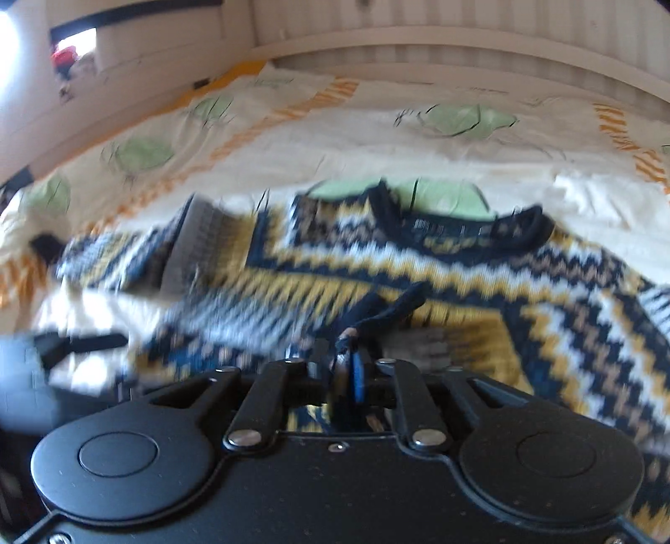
Comparing how far the surface at (591, 141) and the surface at (521, 75) are from the camera, the farther is the surface at (521, 75).
Of the surface at (374, 15) and the surface at (105, 322), the shallower in depth is the surface at (105, 322).
Seen from the camera, the surface at (247, 160) lies at a depth of 497 mm.
